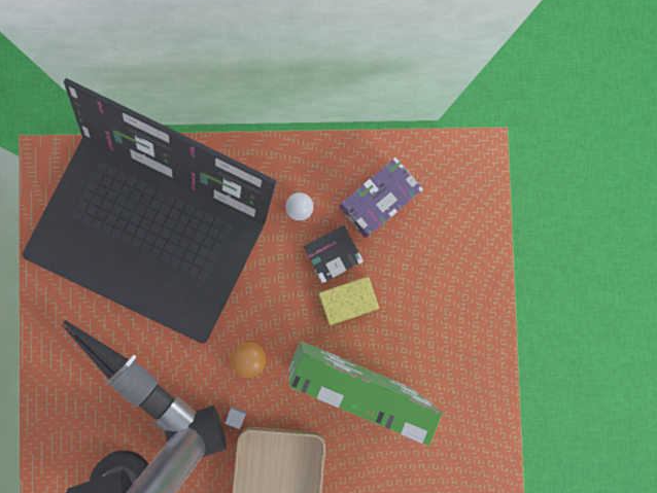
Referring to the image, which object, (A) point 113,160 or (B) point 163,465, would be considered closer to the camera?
(B) point 163,465

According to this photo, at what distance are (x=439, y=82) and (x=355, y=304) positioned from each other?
2.118 ft

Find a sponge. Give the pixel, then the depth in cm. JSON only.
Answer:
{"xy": [348, 301], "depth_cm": 147.0}

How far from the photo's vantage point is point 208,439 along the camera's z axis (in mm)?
1394

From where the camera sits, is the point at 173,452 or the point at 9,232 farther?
the point at 9,232

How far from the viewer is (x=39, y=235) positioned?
4.799ft

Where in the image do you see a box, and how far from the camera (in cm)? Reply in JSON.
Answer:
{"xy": [333, 253], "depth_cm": 146.9}

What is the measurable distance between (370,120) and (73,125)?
79.9 centimetres

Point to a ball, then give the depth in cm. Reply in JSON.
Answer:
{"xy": [299, 206], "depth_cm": 145.1}

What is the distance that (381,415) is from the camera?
1.174 metres

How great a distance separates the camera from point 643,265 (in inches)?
89.71

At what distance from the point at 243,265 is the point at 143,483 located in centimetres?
41.1

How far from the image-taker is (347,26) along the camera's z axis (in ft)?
4.743

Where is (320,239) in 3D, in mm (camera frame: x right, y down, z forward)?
(-14, -13, 1470)

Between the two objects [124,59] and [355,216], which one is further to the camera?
[124,59]

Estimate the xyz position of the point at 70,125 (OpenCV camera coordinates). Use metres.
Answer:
(-0.692, -0.326, 2.223)

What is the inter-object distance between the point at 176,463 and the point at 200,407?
0.164 metres

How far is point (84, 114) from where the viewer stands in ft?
4.463

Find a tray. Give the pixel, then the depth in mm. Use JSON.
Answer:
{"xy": [278, 481], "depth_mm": 1467}

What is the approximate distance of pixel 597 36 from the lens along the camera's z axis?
2.310 m

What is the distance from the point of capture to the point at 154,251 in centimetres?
147.0
